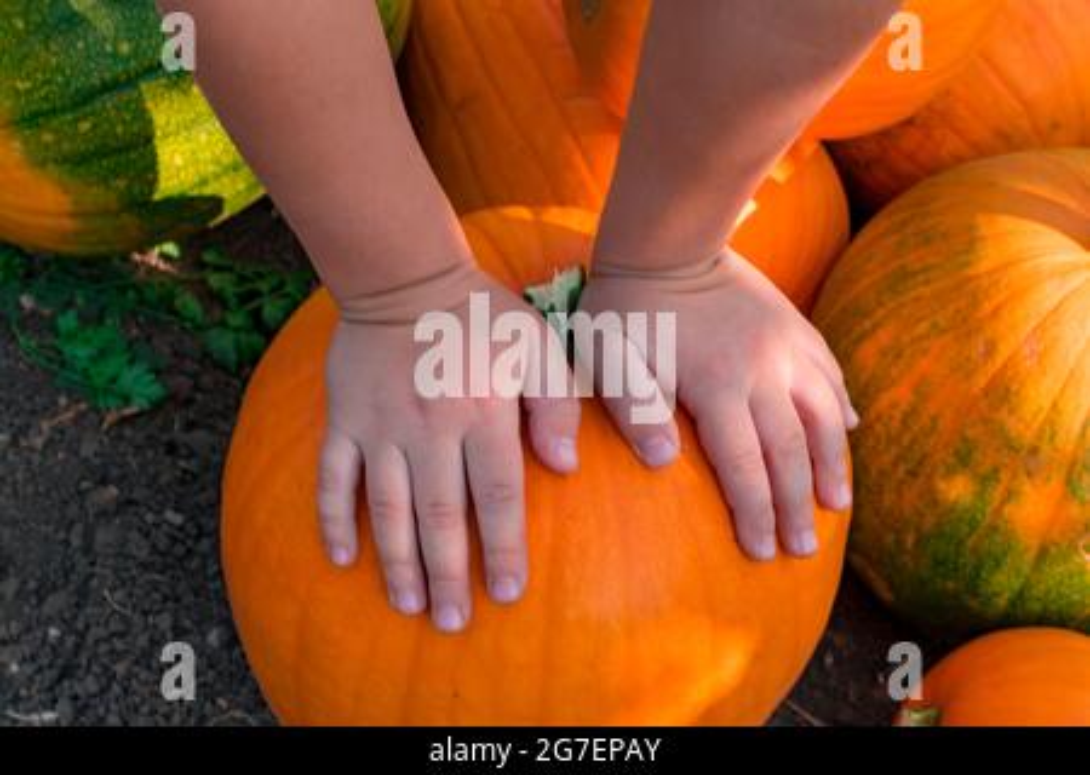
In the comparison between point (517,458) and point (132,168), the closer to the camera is point (517,458).
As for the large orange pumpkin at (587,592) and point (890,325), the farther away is point (890,325).
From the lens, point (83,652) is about 93.3 cm away.
